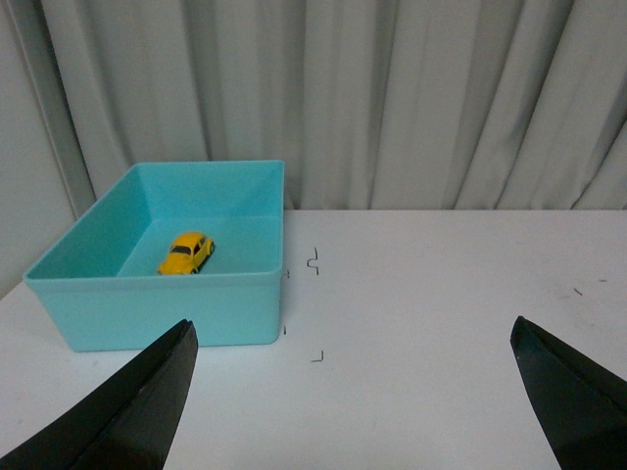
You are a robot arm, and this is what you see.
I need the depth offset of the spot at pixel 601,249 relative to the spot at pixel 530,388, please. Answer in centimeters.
52.9
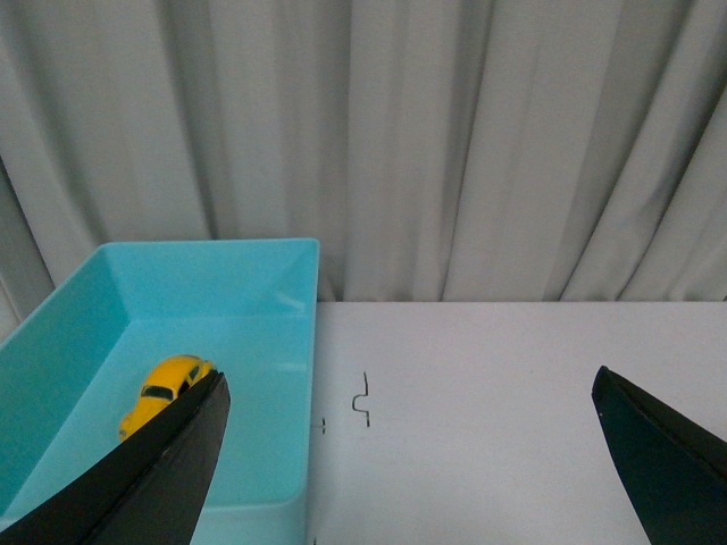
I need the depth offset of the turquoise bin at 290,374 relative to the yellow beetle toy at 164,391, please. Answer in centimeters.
7.7
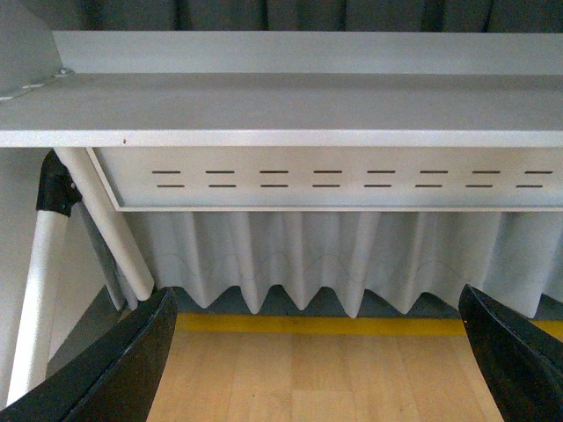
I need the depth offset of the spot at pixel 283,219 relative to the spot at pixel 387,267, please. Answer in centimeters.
-11.4
